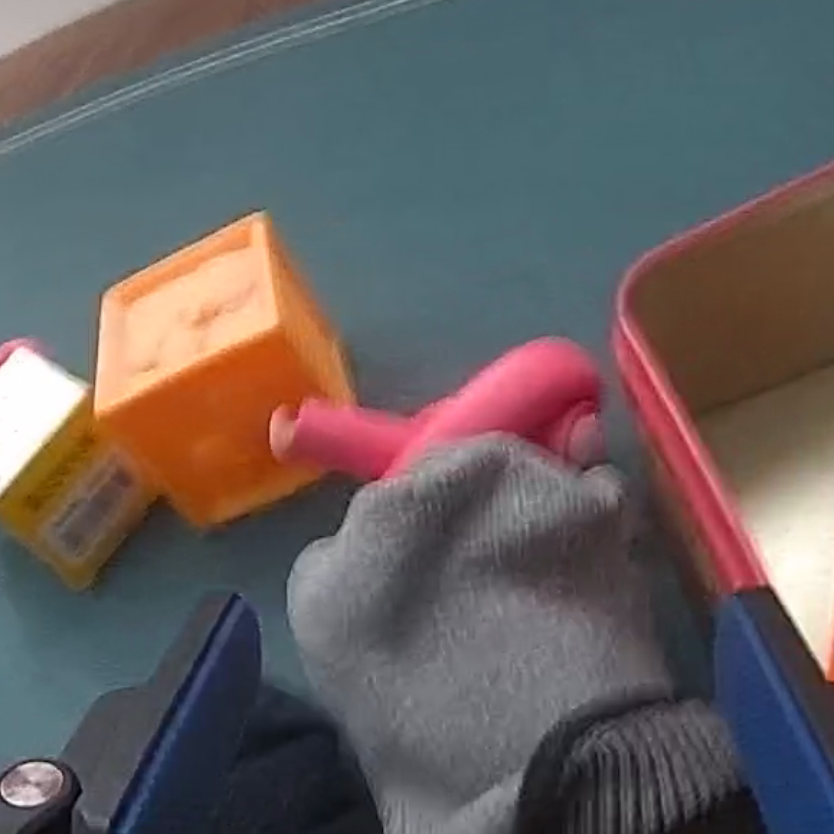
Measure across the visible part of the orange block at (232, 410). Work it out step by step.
Real size ≈ 7.3 cm
Edge pixels: (156, 264), (278, 498)
Apparent size = sqrt((278 - 156)^2 + (498 - 264)^2) = 264 px
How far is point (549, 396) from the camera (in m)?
0.18
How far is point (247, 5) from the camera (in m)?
0.54
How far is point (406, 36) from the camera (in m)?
0.42
